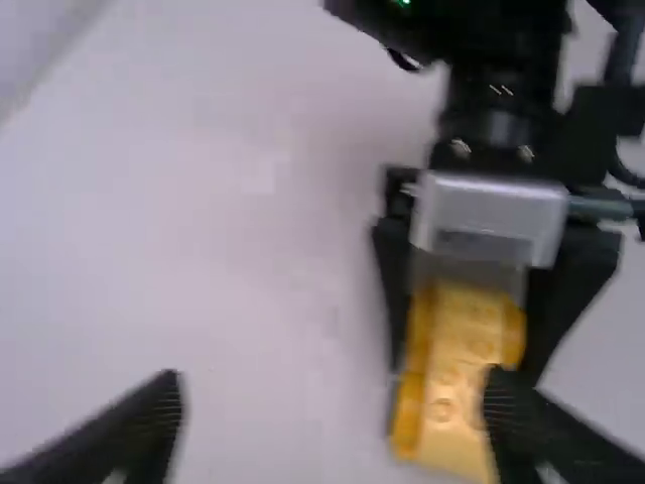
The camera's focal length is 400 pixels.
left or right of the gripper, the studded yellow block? right
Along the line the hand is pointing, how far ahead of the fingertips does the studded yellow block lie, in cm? 7.4
